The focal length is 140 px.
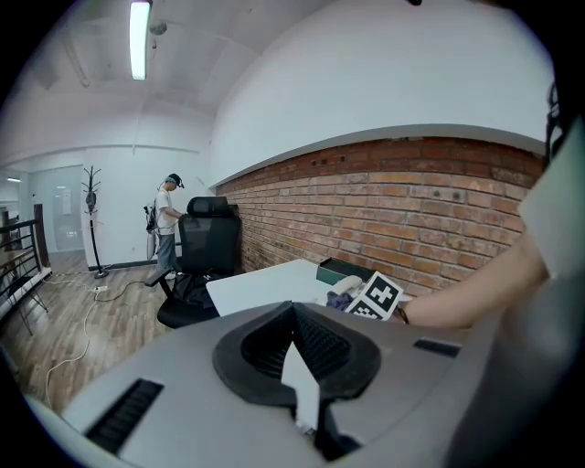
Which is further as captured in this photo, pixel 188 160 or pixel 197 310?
pixel 188 160

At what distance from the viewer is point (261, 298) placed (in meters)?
0.48

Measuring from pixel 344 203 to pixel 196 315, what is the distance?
1074 millimetres

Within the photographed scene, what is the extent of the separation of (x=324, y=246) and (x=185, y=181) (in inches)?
111.75

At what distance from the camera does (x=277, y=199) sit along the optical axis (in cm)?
109.3

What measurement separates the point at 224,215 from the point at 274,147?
2.205 feet

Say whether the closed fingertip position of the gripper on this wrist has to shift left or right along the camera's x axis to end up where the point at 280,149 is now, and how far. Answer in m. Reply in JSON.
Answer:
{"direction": "left", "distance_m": 0.088}

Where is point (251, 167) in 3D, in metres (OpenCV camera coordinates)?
(-0.367, -0.600, 1.151)

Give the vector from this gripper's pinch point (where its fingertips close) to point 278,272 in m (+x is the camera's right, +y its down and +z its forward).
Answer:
(-0.081, 0.149, 0.591)

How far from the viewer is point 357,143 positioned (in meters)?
0.59

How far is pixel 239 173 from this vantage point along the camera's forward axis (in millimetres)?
1364

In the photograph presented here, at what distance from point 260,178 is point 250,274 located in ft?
3.11

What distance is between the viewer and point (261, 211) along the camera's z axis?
4.182 ft

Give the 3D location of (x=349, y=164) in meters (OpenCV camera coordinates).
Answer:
(0.298, -0.360, 0.646)

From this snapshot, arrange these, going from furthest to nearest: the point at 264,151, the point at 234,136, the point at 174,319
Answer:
1. the point at 234,136
2. the point at 264,151
3. the point at 174,319

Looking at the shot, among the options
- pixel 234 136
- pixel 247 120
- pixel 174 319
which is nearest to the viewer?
pixel 174 319

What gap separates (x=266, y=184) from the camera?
119.3cm

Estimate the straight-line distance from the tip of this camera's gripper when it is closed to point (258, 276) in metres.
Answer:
0.58

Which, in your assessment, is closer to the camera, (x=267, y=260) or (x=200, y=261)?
(x=200, y=261)

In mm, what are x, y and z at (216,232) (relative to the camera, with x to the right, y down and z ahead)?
(-628, -11, 1053)

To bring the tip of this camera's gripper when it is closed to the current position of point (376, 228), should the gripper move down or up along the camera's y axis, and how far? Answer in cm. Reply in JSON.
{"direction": "up", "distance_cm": 8.1}

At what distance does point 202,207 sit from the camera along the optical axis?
40.57 inches

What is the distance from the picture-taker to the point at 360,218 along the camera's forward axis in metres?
0.64

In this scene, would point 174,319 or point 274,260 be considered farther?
point 274,260

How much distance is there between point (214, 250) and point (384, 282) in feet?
3.75

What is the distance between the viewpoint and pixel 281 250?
1089mm

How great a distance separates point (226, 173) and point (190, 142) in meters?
1.61
